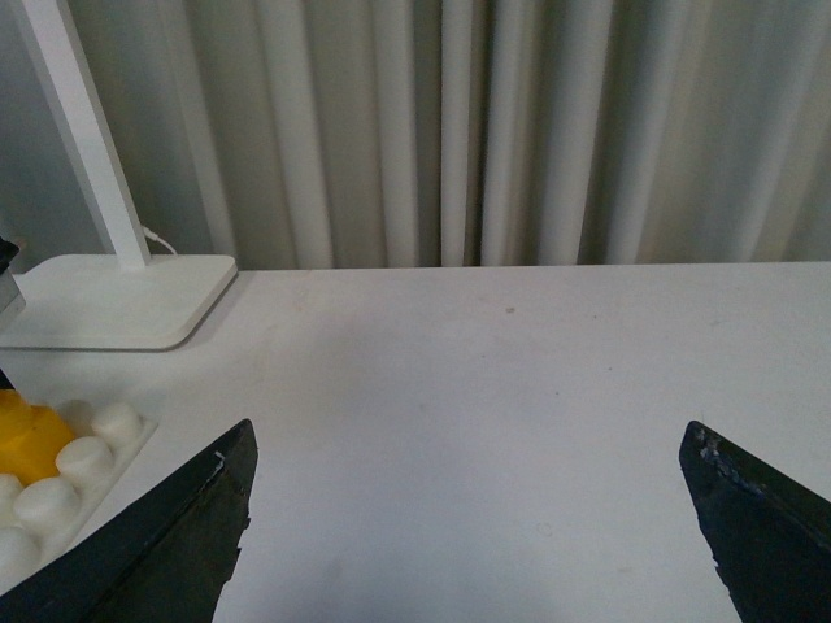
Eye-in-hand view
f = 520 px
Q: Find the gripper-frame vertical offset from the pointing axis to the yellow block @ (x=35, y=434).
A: Estimate: 137 millimeters down.
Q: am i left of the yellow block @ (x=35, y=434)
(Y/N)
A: N.
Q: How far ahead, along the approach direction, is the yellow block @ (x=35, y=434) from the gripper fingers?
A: Something like 146 millimeters.
